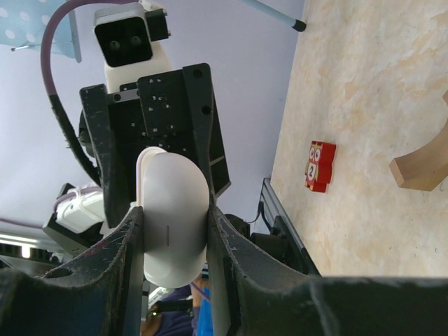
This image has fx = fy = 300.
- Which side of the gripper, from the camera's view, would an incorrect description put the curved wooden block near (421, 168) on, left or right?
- left
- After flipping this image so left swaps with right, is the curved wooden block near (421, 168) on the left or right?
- left
